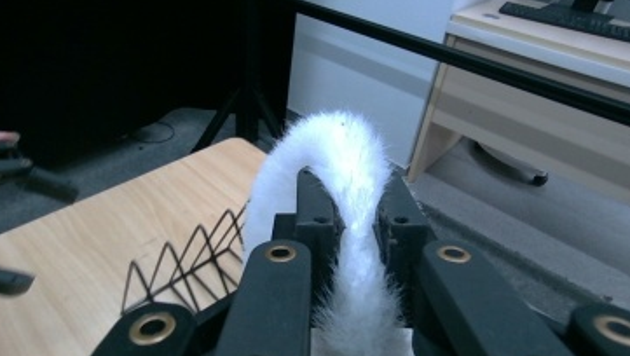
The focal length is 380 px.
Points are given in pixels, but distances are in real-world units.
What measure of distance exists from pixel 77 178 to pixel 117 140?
30.4 cm

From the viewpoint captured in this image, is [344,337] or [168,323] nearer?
[168,323]

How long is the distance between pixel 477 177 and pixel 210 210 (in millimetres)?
1502

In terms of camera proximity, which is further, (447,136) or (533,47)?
(447,136)

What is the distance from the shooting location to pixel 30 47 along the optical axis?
1245 mm

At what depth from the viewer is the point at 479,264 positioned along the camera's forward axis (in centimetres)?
6.8

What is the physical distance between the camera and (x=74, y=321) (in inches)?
17.50

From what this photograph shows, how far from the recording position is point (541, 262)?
1402 mm

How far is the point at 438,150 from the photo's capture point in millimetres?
1816

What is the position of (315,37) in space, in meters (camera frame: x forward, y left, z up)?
(1.686, 0.000, 0.631)

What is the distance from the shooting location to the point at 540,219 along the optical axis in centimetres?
159.4

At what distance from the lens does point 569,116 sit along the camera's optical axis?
1.199 meters

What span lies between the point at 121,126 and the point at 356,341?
181.9 cm

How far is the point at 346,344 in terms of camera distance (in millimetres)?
83

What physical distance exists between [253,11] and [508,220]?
1.322 m

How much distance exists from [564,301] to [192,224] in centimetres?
129.2

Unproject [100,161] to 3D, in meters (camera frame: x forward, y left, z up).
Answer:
(1.687, 0.961, 0.075)

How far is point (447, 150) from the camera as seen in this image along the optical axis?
1.948m

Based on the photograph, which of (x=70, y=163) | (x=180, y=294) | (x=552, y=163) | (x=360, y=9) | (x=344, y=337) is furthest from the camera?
(x=70, y=163)

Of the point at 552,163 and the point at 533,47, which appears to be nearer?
the point at 533,47

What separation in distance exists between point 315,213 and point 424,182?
5.598ft

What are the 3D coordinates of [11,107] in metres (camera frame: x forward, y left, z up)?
(1.300, 1.056, 0.246)

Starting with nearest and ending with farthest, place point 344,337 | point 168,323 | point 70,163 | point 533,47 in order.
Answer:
1. point 168,323
2. point 344,337
3. point 533,47
4. point 70,163
